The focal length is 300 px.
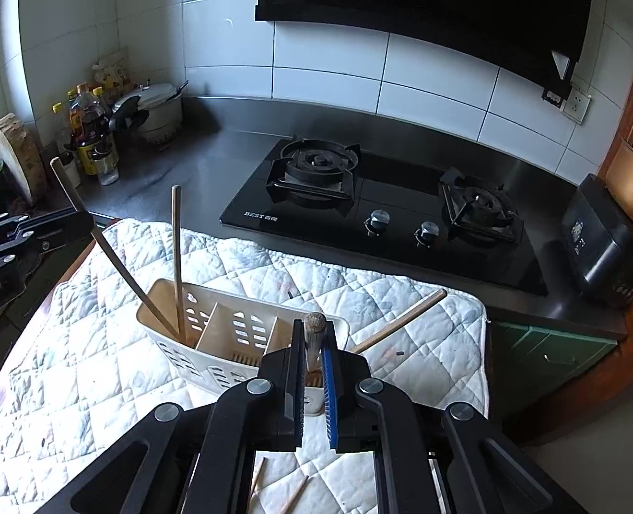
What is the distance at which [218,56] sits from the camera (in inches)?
30.23

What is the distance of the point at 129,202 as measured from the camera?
0.625 metres

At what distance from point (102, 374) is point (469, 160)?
1049 mm

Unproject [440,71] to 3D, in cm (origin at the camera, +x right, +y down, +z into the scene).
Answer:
(35.9, -53.0, 67.0)

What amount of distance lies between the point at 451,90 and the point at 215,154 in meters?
0.728

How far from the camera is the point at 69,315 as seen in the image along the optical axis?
369 millimetres

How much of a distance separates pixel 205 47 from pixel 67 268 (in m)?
0.809

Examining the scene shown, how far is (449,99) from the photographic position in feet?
2.377

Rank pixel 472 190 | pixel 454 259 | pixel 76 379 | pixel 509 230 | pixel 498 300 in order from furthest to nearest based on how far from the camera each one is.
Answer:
pixel 472 190 → pixel 509 230 → pixel 454 259 → pixel 498 300 → pixel 76 379

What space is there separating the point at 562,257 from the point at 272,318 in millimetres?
814

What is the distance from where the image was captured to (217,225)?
588 mm

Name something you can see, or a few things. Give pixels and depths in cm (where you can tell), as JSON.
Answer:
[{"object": "upright chopstick", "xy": [177, 256]}, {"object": "black gas hob", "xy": [387, 213], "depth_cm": 66.2}, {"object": "white slotted utensil caddy", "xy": [233, 347], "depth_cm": 33.8}, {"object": "dark appliance", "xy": [607, 241]}, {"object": "quilted cloth", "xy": [70, 361], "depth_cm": 31.8}]

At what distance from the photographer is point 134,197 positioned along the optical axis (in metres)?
0.638

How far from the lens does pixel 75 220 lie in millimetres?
140

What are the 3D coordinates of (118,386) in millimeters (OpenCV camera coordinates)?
(-273, 180, 313)

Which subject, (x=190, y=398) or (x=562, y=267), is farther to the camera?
(x=562, y=267)

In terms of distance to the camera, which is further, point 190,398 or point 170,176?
point 170,176

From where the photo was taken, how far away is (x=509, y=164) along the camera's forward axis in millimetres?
775
